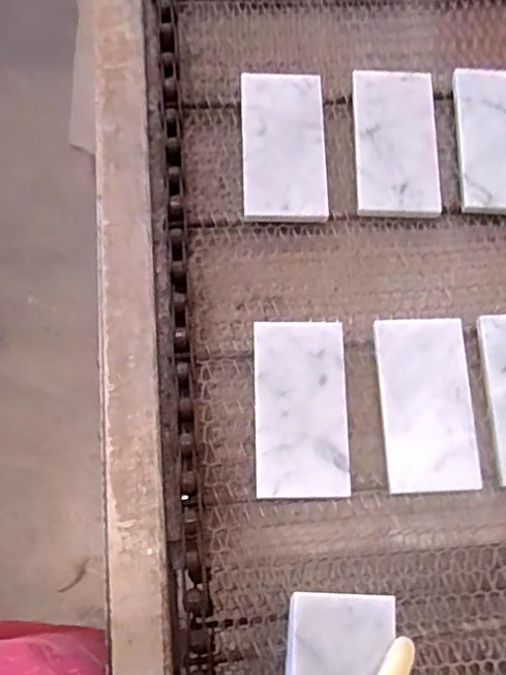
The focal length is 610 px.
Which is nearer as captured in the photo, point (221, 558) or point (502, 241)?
point (221, 558)

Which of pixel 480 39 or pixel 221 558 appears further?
pixel 480 39

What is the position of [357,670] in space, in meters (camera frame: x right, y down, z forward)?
(0.078, 0.247, 0.411)

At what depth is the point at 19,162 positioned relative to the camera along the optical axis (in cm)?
172.5

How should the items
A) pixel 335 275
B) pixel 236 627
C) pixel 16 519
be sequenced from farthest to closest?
pixel 16 519 → pixel 335 275 → pixel 236 627

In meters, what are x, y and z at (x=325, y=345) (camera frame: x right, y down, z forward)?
(0.064, 0.013, 0.547)

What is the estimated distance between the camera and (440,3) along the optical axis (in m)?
0.747

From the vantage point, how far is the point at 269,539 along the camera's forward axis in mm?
504

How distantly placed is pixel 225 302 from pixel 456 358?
0.708ft

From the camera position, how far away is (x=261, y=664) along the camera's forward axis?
1.490 feet

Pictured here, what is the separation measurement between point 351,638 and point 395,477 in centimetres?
14.1

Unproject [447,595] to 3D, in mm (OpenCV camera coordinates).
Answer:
(165, 219, 478)

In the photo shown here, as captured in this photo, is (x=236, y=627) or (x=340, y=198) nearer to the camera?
(x=236, y=627)

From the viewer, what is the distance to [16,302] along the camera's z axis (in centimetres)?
147.0

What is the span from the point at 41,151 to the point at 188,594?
1488 millimetres

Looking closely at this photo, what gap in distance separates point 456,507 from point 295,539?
0.489ft

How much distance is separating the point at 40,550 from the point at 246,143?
37.85 inches

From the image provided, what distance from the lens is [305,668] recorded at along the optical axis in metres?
0.414

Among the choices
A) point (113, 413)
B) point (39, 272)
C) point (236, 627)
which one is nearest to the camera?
point (236, 627)

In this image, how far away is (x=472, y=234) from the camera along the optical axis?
635mm

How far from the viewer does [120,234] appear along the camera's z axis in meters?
0.603

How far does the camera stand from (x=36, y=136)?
171.5 cm

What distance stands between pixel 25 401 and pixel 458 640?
45.55 inches
